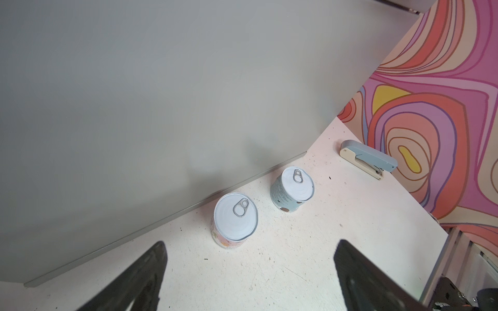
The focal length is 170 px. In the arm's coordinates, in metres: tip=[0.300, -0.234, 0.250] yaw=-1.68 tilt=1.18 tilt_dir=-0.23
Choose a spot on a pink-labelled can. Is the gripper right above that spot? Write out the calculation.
Pink-labelled can: at (234, 221)
Where the gripper would land: (203, 290)
Error right in the image ~ 0.030 m
Error up in the image ~ 0.079 m
Image right, in the arm's axes = (cos(yaw), sin(yaw)) = (cos(-1.68), sin(-1.68)) = (-0.109, -0.994)
Image up, in the arm's axes = (-sin(yaw), cos(yaw)) = (0.994, -0.109)
Move = error right * image right + error up * image up = 0.030 * (-0.109, -0.994) + 0.079 * (0.994, -0.109) = (0.075, -0.038) m
Target = tip + move = (0.300, -0.234) + (0.075, -0.038) = (0.375, -0.272) m
Length of the move = sqrt(0.075**2 + (-0.038)**2) = 0.084 m
Lined up (within 0.02 m)? 0.084 >= 0.02, so no
